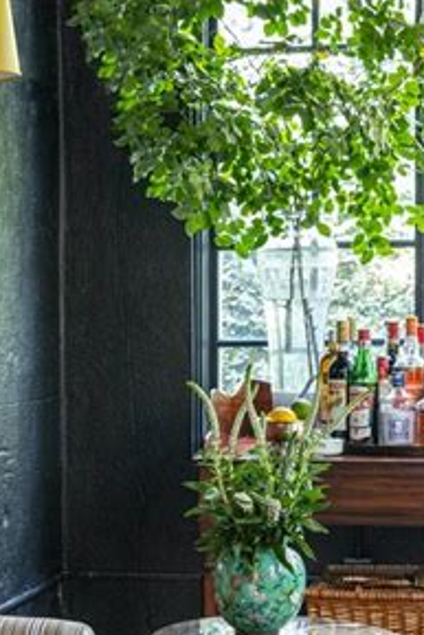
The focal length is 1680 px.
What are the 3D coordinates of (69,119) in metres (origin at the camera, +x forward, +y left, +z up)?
(5.27, 0.45, 0.62)

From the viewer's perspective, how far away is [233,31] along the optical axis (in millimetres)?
5222

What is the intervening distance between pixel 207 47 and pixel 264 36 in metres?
0.19

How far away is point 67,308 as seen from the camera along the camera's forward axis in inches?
208

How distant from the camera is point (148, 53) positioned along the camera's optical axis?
4833mm

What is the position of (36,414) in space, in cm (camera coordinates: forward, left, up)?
(505, 53, -29)

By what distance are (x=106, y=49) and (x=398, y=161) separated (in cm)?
91

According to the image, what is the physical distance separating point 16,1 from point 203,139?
681mm

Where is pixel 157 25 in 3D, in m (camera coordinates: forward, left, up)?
(4.82, 0.16, 0.84)

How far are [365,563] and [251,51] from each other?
5.22 feet

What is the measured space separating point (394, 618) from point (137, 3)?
1.89m

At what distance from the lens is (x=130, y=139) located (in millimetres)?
4921

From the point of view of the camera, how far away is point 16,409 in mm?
4883

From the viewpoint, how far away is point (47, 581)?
5129 millimetres

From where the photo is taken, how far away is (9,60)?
2960mm

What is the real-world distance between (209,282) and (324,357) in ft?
2.28

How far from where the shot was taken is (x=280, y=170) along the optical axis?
4.81 meters

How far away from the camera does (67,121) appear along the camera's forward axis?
5268mm
